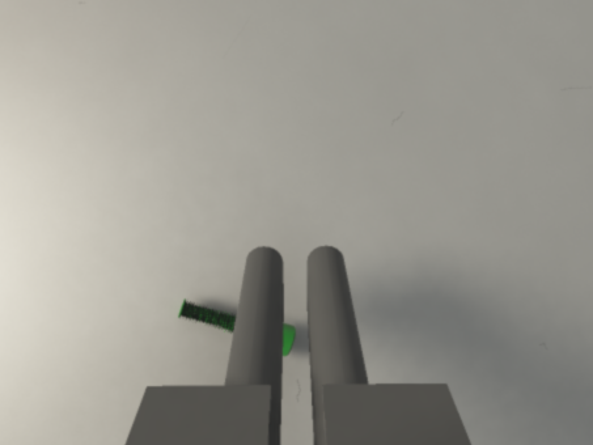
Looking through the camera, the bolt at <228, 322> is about 12.5 cm away.
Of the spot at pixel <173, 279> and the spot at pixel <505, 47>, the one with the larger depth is the spot at pixel <505, 47>.
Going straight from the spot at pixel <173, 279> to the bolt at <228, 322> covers 2.2 cm.
